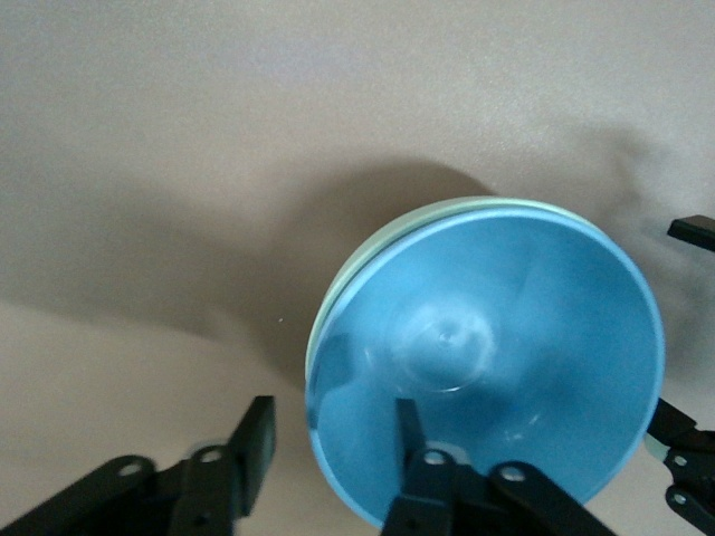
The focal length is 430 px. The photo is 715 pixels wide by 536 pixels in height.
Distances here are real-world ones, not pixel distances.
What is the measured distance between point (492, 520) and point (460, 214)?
0.083 m

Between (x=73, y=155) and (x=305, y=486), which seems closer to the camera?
(x=73, y=155)

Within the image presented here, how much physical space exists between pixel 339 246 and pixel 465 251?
0.187 ft

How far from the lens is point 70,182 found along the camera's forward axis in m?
0.178

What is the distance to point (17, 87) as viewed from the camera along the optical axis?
0.163 metres

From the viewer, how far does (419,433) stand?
0.132 metres

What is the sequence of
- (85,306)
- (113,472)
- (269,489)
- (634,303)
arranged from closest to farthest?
(113,472)
(634,303)
(85,306)
(269,489)

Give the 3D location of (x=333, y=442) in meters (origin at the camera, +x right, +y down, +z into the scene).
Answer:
(-0.010, 0.064, 0.163)

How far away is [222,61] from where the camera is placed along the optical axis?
166mm

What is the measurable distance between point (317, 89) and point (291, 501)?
233 mm

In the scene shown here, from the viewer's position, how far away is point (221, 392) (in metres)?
0.227

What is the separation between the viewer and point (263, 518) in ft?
0.872

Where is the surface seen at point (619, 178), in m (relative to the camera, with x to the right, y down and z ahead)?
(0.120, -0.044, 0.200)

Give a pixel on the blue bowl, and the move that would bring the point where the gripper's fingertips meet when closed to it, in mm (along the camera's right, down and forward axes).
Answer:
[492,357], offset (73, -22, 43)

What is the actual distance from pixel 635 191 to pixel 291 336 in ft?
0.590

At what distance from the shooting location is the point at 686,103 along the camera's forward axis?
18.9 centimetres

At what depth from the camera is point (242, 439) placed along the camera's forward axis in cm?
12.9

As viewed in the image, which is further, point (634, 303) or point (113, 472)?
point (634, 303)

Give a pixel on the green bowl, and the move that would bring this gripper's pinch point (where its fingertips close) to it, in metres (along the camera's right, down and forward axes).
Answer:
(447, 210), offset (0.037, -0.082, -0.029)
